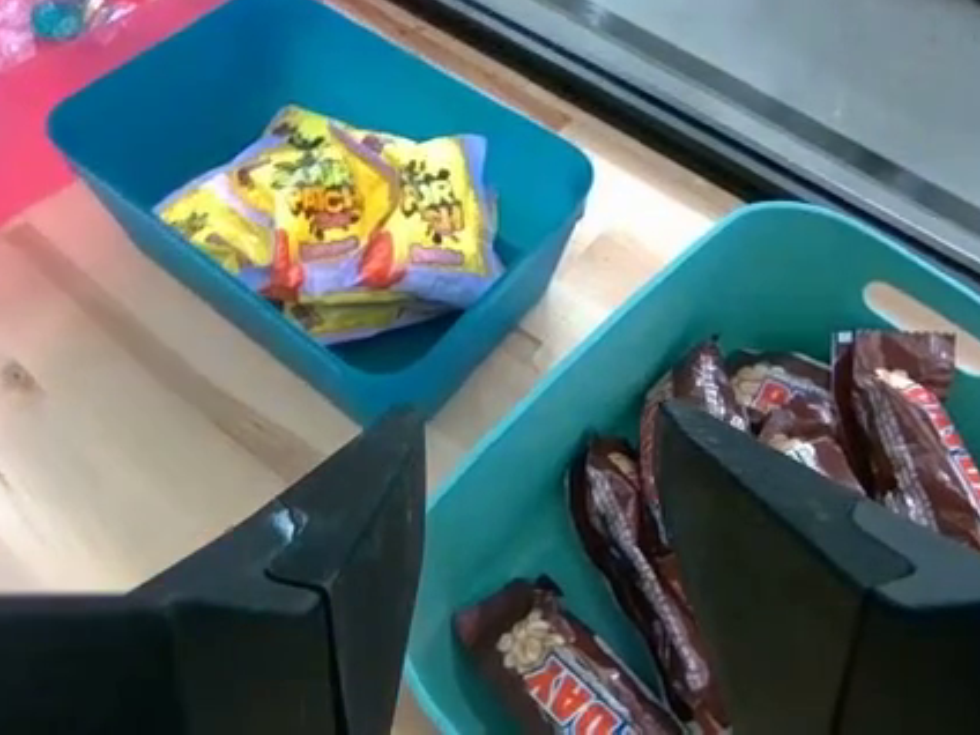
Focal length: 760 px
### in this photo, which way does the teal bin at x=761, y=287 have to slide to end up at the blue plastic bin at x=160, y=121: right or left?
Left.

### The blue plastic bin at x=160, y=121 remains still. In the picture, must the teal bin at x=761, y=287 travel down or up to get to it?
Up.

